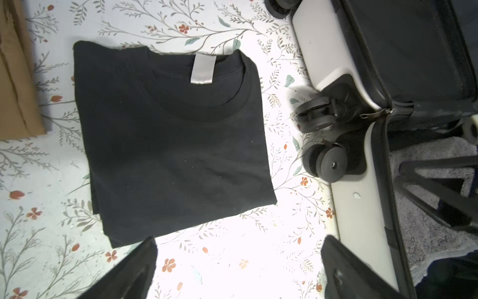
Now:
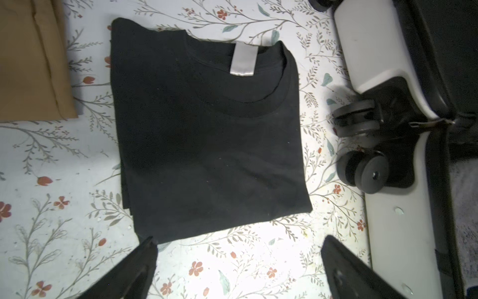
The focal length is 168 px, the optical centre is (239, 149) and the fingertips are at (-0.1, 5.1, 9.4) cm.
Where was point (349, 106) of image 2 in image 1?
[307, 104]
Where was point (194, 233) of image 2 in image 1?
[164, 232]
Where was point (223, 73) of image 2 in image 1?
[184, 83]
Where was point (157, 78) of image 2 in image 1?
[120, 92]
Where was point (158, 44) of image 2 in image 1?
[119, 62]
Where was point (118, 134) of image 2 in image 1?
[85, 146]
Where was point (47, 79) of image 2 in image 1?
[14, 101]
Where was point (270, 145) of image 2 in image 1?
[234, 145]
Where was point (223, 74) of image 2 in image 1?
[184, 83]
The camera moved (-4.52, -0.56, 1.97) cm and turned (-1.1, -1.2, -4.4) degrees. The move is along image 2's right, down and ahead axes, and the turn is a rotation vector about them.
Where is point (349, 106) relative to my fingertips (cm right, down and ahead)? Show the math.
Same point in image 1: (307, 104)
Lens distortion: small
Without the rotation = (307, 104) rotated by (1.1, 1.2, 4.4) degrees = (315, 106)
Shift in x = 315 - 349 = -34 px
Pixels from centre = 315 - 239 = 76 px
Depth = (focal length × move right - pixels from centre × move ahead) / shift = (168 × (-4.52) - 76 × 1.97) / (-34) = (-759.36 - 149.72) / (-34) = -909.08 / (-34) = 26.7 cm
Right of the camera ≈ 17.5 cm
Down from the camera ≈ -6.4 cm
Offset = (right, down, depth) - fingertips = (17.5, -6.4, 26.7) - (-0.1, 5.1, 9.4) = (17.6, -11.5, 17.3) cm
Would the fingertips close on that exact spot? no
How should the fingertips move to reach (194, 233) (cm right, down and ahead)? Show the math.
Same point in image 1: (164, 232)
Lens distortion: small
Without the rotation = (164, 232) rotated by (1.1, 1.2, 4.4) degrees = (163, 222)
Shift in x = 163 - 194 = -31 px
Pixels from centre = 163 - 239 = -76 px
Depth = (focal length × move right - pixels from centre × move ahead) / shift = (168 × (-4.52) - (-76) × 1.97) / (-31) = (-759.36 - (-149.72)) / (-31) = -609.64 / (-31) = 19.7 cm
Right of the camera ≈ -5.2 cm
Down from the camera ≈ 9.1 cm
Offset = (right, down, depth) - fingertips = (-5.2, 9.1, 19.7) - (-0.1, 5.1, 9.4) = (-5.1, 4.0, 10.3) cm
Would the fingertips close on that exact spot? no
